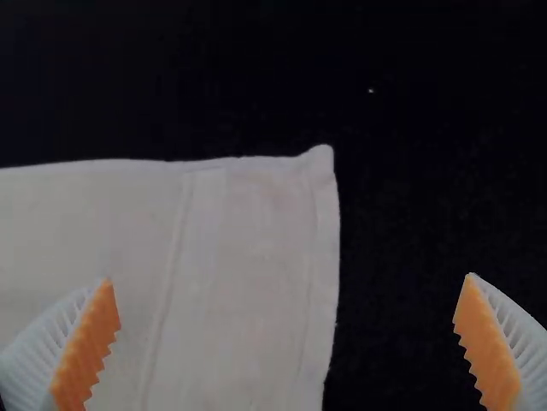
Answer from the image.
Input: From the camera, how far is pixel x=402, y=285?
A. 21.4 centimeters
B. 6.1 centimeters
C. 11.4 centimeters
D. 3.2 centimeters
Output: A
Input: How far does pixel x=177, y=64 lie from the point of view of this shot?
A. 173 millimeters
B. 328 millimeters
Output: B
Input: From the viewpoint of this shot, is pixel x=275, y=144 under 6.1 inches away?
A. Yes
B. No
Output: B
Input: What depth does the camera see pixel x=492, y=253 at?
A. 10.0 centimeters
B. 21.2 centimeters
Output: B
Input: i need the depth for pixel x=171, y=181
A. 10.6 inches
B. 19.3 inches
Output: A
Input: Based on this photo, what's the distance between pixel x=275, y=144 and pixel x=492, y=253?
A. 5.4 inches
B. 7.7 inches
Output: A
